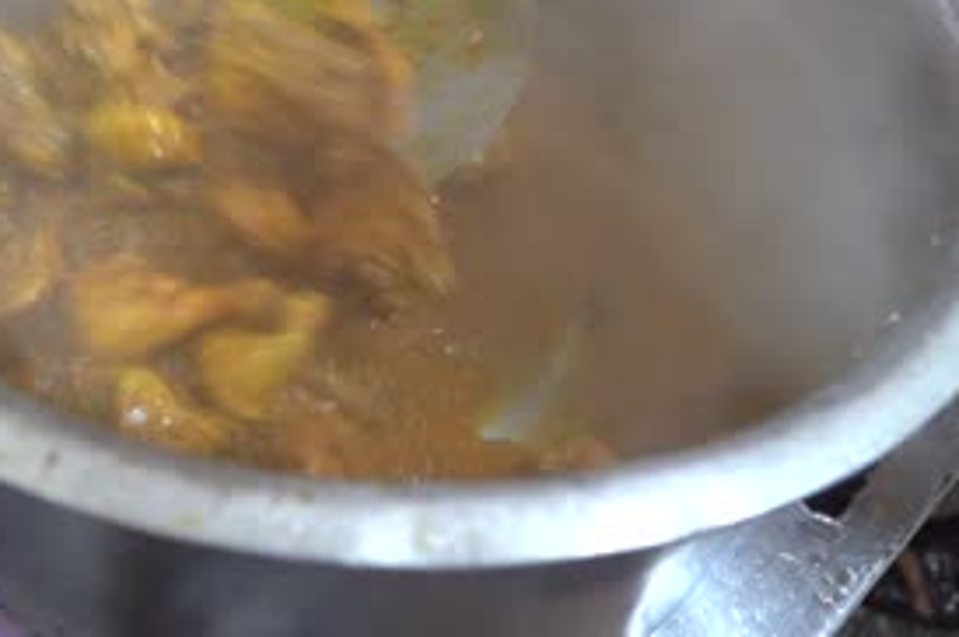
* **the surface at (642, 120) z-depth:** 83.0 cm
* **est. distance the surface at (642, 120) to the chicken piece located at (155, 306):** 26.3 cm
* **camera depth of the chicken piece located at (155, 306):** 68.6 cm
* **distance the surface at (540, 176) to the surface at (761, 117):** 11.6 cm
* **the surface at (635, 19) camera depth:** 83.3 cm
